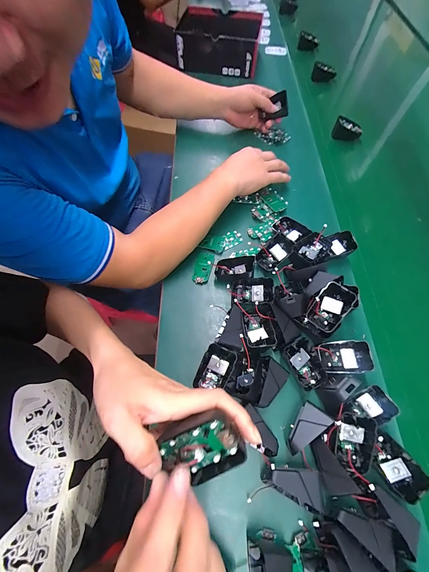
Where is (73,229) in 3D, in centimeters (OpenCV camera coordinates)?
(-18.1, -7.2, 32.4)

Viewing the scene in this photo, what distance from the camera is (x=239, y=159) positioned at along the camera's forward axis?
490mm

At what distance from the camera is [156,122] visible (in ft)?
3.65

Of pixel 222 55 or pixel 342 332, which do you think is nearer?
pixel 342 332

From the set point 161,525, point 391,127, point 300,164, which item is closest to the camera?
point 161,525

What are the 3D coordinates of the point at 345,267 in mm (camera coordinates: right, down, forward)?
(244, -34, 465)

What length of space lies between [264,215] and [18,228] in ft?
1.33

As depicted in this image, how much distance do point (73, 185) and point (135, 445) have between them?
0.35 metres

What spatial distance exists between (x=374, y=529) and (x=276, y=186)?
0.56 m

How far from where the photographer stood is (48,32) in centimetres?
15.7

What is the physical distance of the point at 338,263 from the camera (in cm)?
46.2

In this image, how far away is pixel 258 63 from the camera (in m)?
0.90

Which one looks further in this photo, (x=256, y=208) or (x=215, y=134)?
(x=215, y=134)

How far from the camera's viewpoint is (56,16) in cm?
16.6

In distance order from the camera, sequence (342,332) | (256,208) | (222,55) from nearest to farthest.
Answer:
(342,332), (256,208), (222,55)

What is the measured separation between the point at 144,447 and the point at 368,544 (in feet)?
0.94

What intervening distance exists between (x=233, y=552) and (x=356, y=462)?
0.18 m

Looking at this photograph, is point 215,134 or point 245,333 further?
point 215,134

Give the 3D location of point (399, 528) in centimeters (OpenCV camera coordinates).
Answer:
(20.6, 27.1, 28.0)

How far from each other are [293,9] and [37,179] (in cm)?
142.2

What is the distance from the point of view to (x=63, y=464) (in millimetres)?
237

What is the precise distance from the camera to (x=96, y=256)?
0.34 metres

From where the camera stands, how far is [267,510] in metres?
0.31
